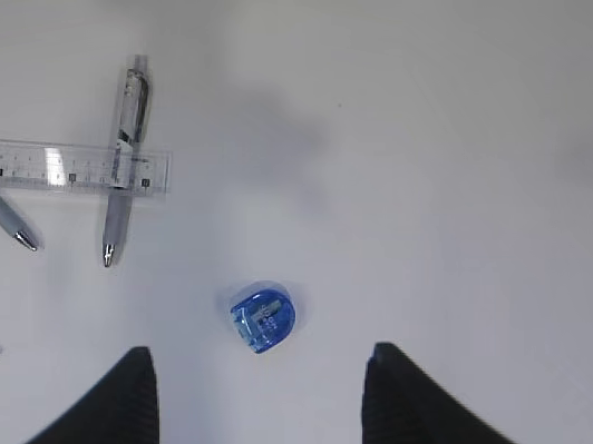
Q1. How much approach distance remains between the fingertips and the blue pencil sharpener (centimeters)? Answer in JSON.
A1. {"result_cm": 21.0}

